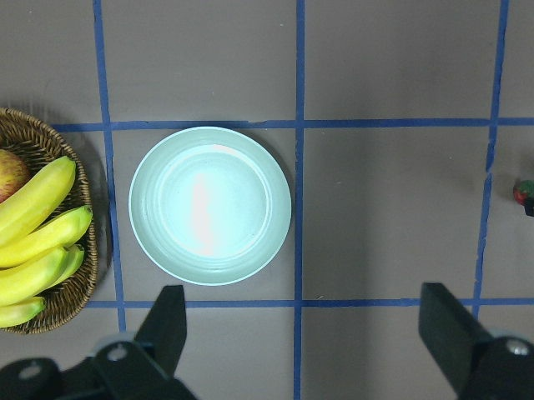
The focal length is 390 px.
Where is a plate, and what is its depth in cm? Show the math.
Pixel: (210, 250)
Edge pixels: (128, 206), (291, 206)
Apparent span = 291 - 128 = 163 px
Physical span ≈ 19.9 cm
Distance from the camera = focal length * physical span / apparent span = 390 * 19.9 / 163 = 47.6 cm
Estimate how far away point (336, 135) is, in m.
0.484
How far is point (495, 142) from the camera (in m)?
0.486
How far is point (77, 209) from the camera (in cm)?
44.5
